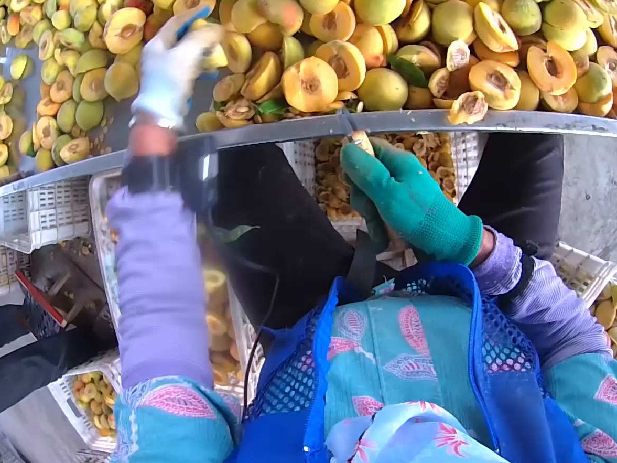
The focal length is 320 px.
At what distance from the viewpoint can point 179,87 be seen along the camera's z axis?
25.2cm

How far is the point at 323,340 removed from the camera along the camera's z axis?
0.717 ft

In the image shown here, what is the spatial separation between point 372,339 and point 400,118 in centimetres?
21.2

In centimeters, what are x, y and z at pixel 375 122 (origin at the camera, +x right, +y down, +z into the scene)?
(6.8, -10.9, 30.6)

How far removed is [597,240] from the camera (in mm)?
641

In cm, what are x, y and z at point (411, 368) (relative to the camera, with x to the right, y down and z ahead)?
(7.8, 10.3, 21.7)

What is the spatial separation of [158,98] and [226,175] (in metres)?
0.143

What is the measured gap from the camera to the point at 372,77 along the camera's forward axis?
0.310 meters

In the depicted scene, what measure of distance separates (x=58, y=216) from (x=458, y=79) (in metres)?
1.086

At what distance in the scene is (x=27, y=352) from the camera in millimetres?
731

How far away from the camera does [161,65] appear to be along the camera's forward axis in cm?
24.6

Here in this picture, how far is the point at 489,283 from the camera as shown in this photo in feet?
0.803

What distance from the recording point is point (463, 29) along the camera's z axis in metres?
0.258

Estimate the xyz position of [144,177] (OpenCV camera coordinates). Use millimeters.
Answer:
(-149, -49, 264)

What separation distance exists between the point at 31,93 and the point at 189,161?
61.0cm

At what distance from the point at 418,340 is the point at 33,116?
79.3cm

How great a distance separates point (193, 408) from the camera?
0.204 m

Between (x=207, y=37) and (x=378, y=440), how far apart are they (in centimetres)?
34.0
